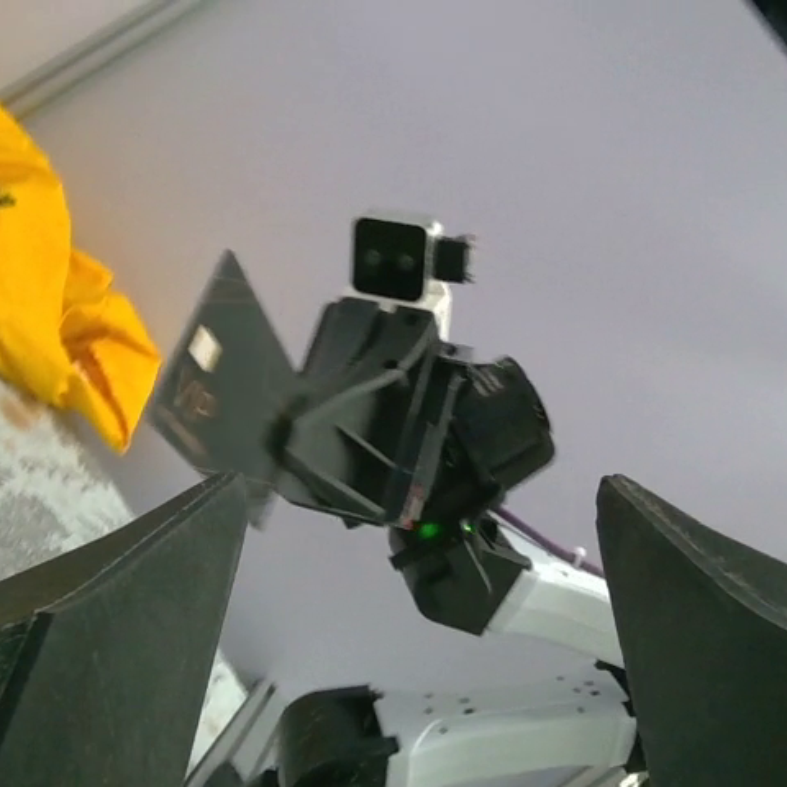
**Question:** side-to-side offset of the grey credit card marked VIP from fingertips
Answer in a sentence.
**Answer:** The horizontal offset in the image from the tool tip to the grey credit card marked VIP is 59 millimetres left.

**Question:** Guess how far the grey credit card marked VIP is from the lens. Answer in a sentence.
**Answer:** From where the picture was taken, the grey credit card marked VIP is about 211 millimetres away.

